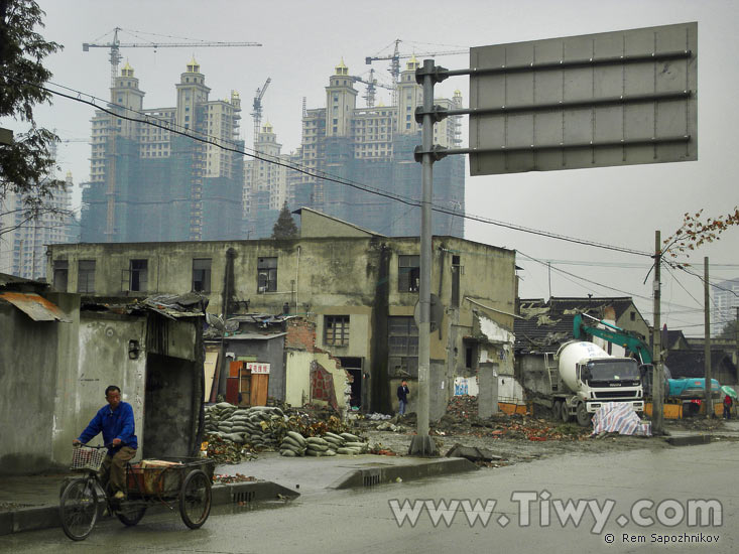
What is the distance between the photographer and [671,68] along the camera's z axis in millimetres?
18297

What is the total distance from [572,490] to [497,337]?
128ft

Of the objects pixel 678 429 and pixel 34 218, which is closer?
pixel 34 218

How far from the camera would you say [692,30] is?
18141mm

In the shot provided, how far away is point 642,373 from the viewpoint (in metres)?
48.7

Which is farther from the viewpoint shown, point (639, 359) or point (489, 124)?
point (639, 359)

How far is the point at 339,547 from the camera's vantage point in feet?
33.2

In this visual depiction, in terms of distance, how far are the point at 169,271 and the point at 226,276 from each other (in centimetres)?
391

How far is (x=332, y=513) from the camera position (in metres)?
13.0

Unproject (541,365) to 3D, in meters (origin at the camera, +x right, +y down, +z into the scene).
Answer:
(10.53, 5.39, 58.38)

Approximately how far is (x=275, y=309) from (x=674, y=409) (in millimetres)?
22852

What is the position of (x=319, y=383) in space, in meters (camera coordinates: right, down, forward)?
(-2.32, 4.89, 43.91)

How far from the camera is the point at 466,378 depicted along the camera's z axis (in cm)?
5319

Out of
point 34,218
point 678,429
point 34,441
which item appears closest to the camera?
point 34,441

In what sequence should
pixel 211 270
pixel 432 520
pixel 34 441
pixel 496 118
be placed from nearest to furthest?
pixel 432 520 → pixel 34 441 → pixel 496 118 → pixel 211 270

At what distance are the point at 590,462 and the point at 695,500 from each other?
27.9ft

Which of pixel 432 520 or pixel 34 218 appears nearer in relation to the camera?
pixel 432 520

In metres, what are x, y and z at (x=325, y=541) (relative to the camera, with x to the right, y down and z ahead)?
(-0.49, 2.92, 10.55)

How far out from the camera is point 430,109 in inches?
827

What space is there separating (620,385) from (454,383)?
1252 cm

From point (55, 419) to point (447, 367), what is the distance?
1499 inches

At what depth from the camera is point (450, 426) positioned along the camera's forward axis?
1460 inches

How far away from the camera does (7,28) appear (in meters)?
29.6
